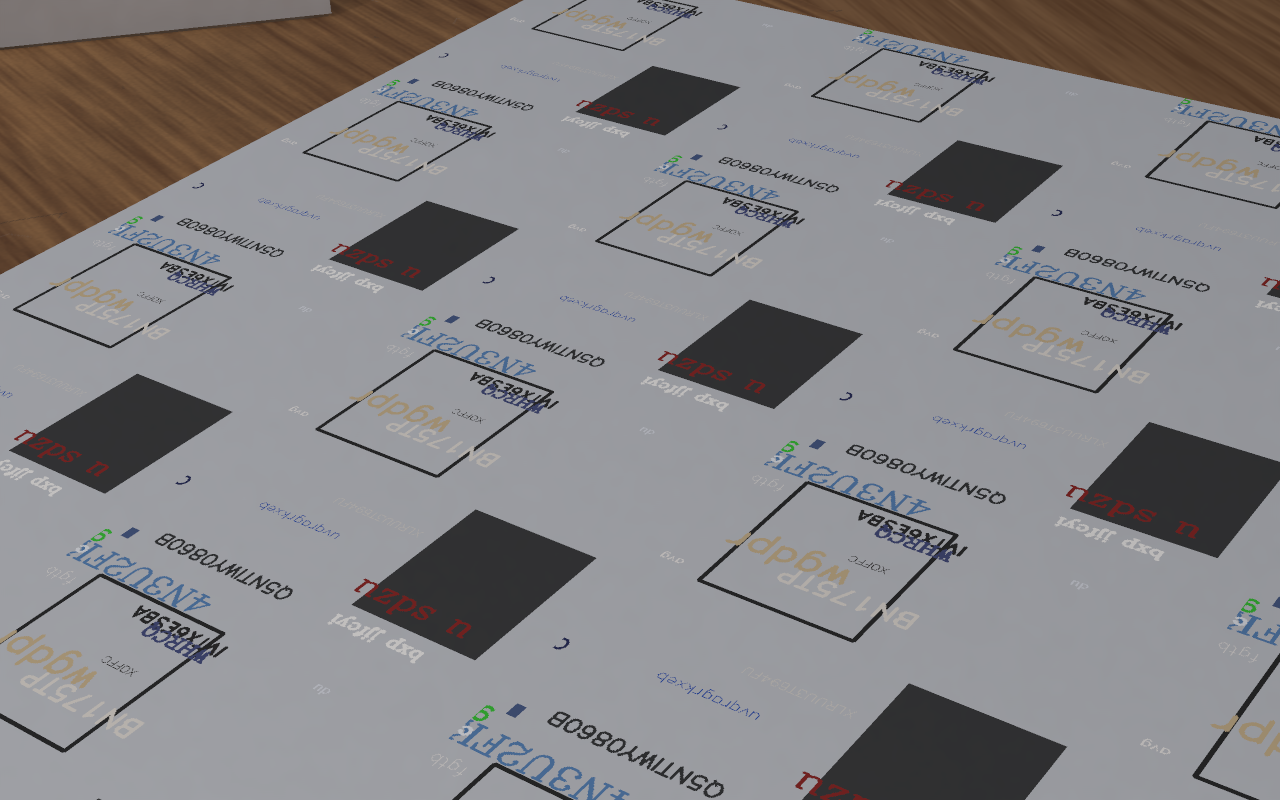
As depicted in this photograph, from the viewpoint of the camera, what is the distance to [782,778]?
8.64 inches

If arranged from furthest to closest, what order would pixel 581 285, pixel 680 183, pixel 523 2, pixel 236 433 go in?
1. pixel 523 2
2. pixel 680 183
3. pixel 581 285
4. pixel 236 433

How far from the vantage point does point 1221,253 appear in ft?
1.018

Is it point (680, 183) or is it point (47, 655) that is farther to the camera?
point (680, 183)

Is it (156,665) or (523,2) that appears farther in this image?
(523,2)

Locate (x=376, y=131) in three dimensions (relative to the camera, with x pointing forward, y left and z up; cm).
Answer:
(36.1, 4.6, 4.6)

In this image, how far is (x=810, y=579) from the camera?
24.8 centimetres

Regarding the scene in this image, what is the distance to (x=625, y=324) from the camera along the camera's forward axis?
30.1 cm

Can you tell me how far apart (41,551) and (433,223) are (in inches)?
3.71

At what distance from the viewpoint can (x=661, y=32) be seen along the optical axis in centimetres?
39.3

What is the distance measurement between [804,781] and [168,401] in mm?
115

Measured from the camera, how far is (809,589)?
0.246m

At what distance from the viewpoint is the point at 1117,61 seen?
37.5cm

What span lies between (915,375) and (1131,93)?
0.330 ft

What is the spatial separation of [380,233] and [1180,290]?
0.122 m

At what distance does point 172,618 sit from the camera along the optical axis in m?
0.248

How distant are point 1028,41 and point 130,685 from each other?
8.61 inches

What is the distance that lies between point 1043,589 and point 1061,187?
105 millimetres

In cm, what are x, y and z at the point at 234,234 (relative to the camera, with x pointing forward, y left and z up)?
(33.1, 6.4, 2.6)

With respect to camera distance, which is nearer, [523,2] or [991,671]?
[991,671]

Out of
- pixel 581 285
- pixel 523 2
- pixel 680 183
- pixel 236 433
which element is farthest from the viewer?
pixel 523 2

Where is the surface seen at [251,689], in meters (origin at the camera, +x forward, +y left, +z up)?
(0.236, 0.044, -0.033)

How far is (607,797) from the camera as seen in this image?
0.716 feet
